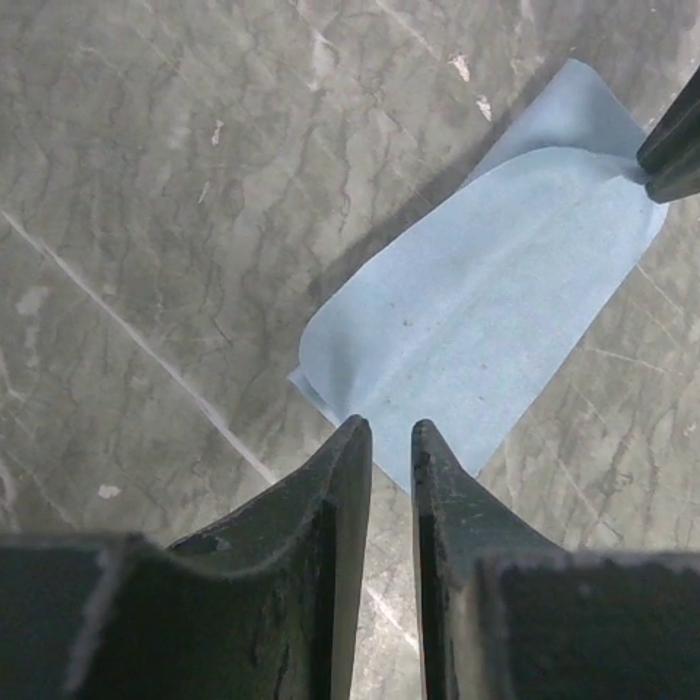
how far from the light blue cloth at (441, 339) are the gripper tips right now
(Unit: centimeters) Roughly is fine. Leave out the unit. 6
